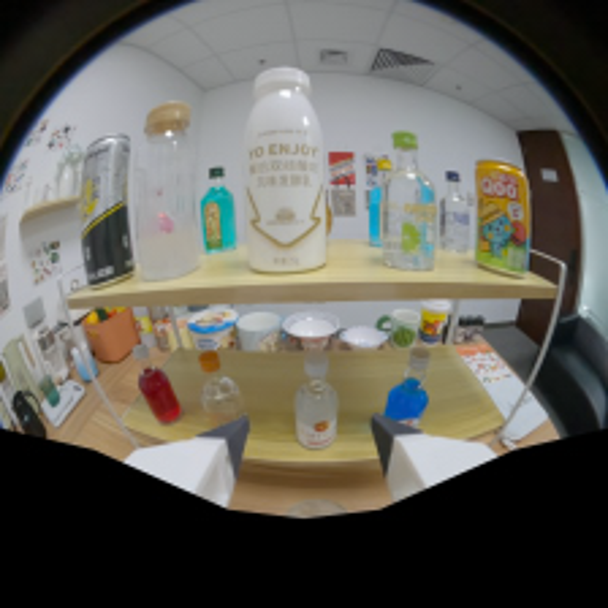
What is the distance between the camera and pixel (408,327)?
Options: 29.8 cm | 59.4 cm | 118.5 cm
59.4 cm

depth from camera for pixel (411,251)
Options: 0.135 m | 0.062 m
0.135 m

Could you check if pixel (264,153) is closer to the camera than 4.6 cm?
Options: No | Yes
No

